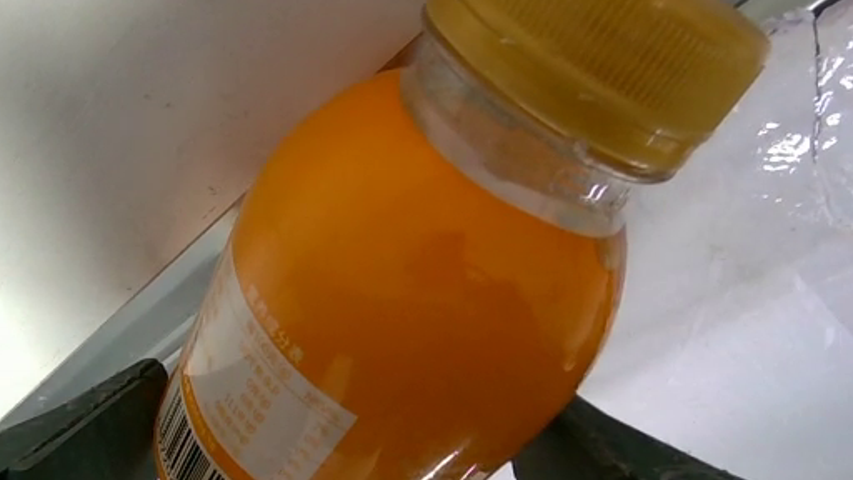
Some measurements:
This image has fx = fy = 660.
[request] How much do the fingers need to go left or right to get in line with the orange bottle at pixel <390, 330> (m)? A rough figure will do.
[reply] right 0.01 m
